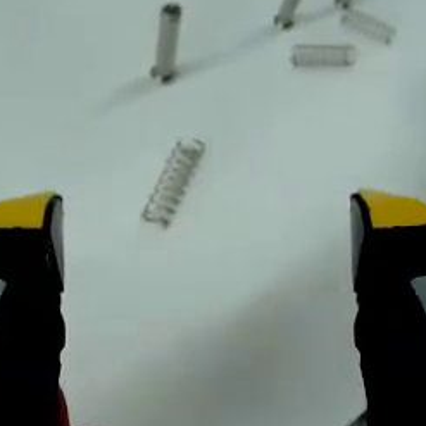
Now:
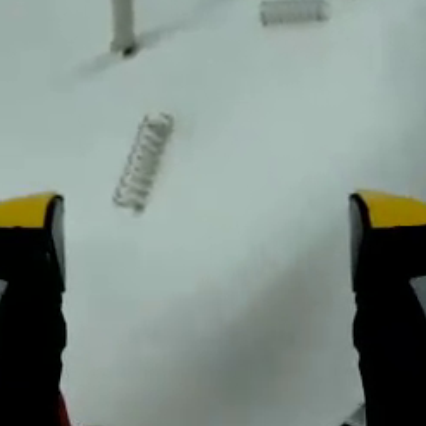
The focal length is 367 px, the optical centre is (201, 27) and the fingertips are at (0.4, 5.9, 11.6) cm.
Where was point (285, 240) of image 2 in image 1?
[301, 263]
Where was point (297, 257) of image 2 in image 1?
[309, 279]
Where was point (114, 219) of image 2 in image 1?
[142, 233]
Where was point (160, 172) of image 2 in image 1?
[188, 193]
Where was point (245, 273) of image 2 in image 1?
[260, 291]
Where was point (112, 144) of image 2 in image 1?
[145, 164]
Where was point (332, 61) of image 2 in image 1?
[354, 104]
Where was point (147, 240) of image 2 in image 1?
[172, 255]
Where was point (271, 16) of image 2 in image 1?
[302, 58]
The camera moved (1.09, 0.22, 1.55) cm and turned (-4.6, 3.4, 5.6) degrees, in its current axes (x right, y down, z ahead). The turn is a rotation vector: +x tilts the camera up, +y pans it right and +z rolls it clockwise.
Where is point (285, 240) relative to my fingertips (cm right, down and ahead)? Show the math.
Match in image 1: (301, 263)
Lens distortion: too large to triangulate
Estimated depth: about 15.4 cm
Right of the camera: about 4.1 cm
Down from the camera: about 10.4 cm
From the fingertips = (right, down, depth) - fingertips = (4.1, 10.4, 15.4) - (0.4, 5.9, 11.6) = (3.7, 4.5, 3.8) cm
Would closing now pinch that exact spot? no
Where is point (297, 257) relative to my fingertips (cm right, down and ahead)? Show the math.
Match in image 1: (309, 279)
Lens distortion: too large to triangulate
Estimated depth: about 14.8 cm
Right of the camera: about 4.7 cm
Down from the camera: about 11.2 cm
From the fingertips = (right, down, depth) - fingertips = (4.7, 11.2, 14.8) - (0.4, 5.9, 11.6) = (4.3, 5.3, 3.2) cm
Would closing now pinch that exact spot? no
